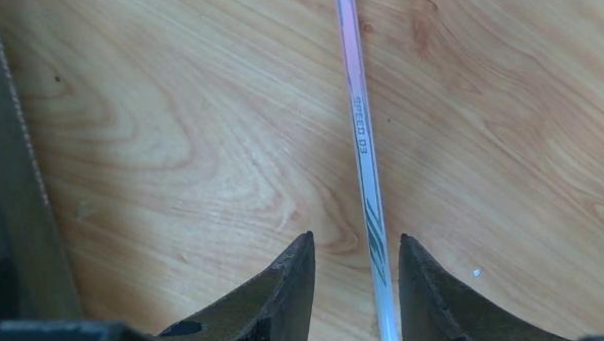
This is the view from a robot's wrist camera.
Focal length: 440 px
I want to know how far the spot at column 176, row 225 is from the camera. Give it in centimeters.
17.4cm
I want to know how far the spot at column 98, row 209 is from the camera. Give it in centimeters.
17.6cm
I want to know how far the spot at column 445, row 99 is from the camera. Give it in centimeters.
15.7cm
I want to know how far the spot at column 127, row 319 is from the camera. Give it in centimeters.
18.1cm
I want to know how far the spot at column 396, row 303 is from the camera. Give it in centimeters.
16.7cm
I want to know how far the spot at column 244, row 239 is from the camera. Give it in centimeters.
17.2cm
